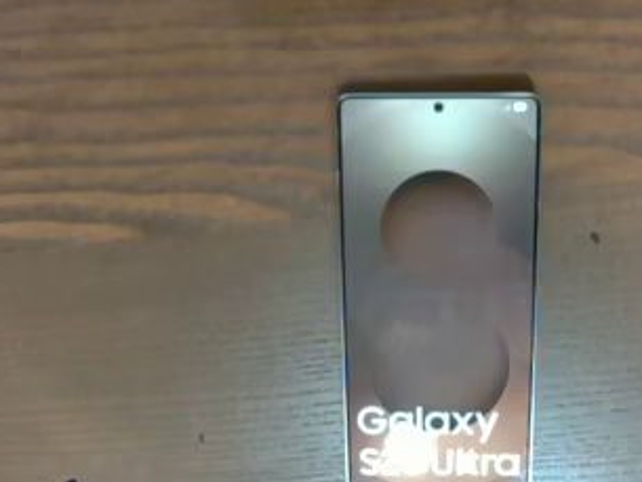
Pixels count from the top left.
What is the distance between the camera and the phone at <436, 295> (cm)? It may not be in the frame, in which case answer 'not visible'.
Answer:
26.7 cm
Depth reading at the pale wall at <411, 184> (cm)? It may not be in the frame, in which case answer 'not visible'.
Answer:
not visible
